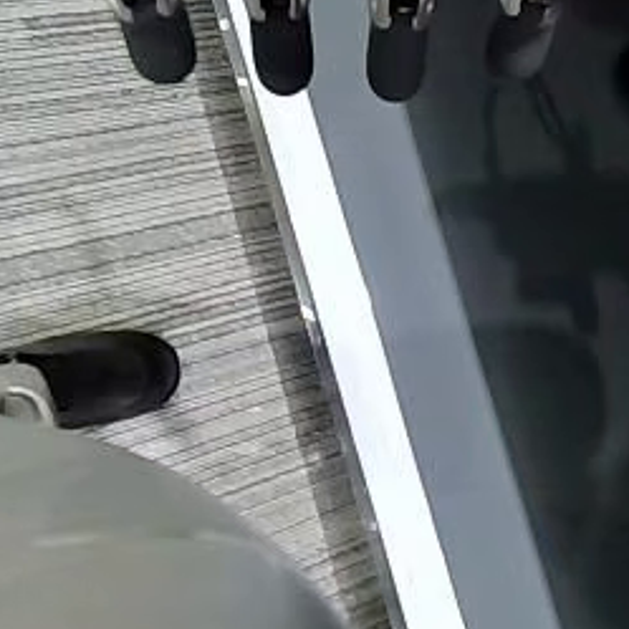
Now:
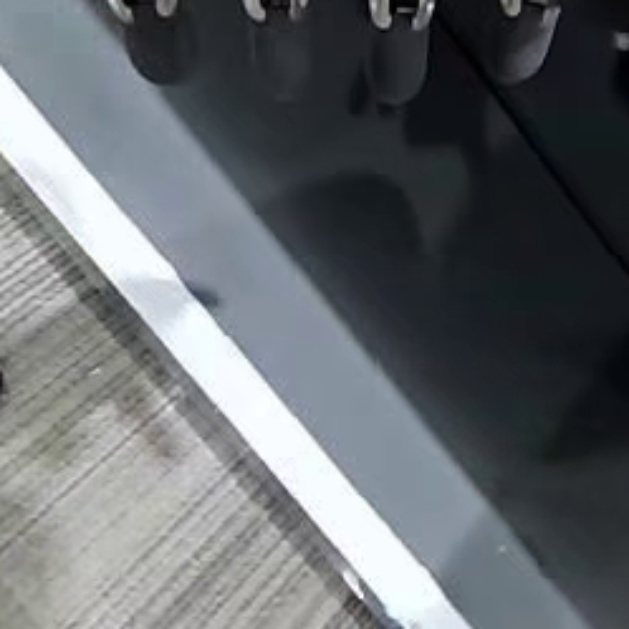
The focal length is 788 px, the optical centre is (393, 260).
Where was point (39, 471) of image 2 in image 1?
hidden
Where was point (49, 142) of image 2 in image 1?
[328, 202]
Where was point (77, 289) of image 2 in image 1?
[270, 328]
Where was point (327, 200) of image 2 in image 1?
[536, 344]
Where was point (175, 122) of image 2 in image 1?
[435, 224]
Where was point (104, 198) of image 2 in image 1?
[353, 267]
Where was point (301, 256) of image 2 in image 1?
[496, 387]
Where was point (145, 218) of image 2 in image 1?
[378, 298]
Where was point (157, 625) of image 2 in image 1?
out of view
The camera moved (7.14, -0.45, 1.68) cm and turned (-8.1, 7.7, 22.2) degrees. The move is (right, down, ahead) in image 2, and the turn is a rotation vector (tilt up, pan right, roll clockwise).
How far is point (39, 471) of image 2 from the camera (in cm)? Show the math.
Match in image 1: hidden, so can't triangulate
Estimated depth ~ 56.7 cm
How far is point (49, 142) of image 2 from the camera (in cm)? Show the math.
Match in image 1: (328, 202)
Lens distortion: small
Without the rotation = (328, 202) rotated by (8.1, -7.7, -22.2) degrees = (180, 139)
Shift in x = 180 - 49 = 131 px
Pixels from centre = 180 - 393 = -213 px
Depth = (focal length * move right - pixels from centre * move ahead) / shift = (788 * 7.14 - (-213) * 1.68) / 131 = (5626.32 - (-357.84)) / 131 = 5984.16 / 131 = 45.7 cm
